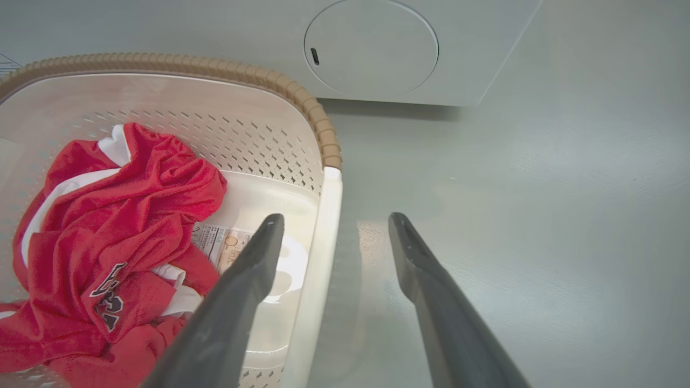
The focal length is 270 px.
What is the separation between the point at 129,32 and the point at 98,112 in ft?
0.337

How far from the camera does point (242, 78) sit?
16.6cm

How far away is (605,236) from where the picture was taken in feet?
0.780

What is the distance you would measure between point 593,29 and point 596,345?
35.4 centimetres

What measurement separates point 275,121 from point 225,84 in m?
0.038

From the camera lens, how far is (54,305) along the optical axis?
157mm

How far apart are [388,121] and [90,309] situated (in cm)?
29.5

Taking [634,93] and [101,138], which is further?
[634,93]

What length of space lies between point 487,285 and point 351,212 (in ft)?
0.460

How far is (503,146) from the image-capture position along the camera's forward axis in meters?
0.271

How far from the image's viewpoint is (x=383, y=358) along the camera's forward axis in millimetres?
226

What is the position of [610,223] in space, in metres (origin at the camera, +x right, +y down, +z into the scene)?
(0.245, 0.008, 0.240)

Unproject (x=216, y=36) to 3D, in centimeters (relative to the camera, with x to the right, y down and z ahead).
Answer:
(-11.7, -16.2, 23.7)

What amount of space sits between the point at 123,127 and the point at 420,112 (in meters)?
0.280

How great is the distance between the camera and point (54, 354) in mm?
154

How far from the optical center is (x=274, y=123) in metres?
0.191

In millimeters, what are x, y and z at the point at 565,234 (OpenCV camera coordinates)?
(201, 17, 241)

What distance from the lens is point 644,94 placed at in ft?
0.897

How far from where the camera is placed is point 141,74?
6.99 inches

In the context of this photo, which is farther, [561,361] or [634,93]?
[634,93]

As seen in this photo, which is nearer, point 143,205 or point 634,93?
point 143,205
